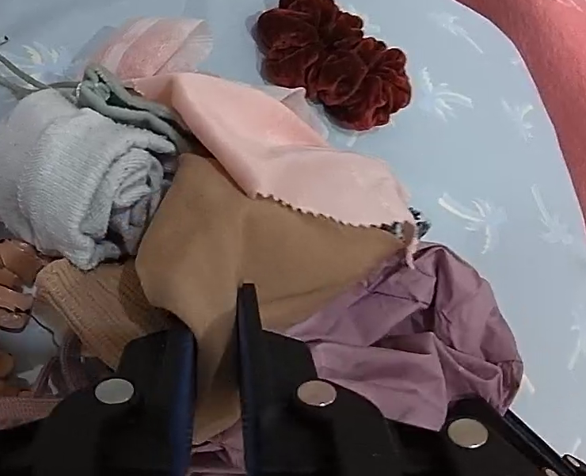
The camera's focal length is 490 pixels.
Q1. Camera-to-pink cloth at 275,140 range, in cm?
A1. 14.7

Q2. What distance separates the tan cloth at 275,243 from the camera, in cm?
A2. 13.2

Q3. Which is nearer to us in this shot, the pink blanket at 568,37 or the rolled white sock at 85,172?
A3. rolled white sock

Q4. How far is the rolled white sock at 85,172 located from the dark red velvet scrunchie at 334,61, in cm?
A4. 15.5

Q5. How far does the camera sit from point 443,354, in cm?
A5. 16.6

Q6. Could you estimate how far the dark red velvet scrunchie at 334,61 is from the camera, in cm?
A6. 23.3

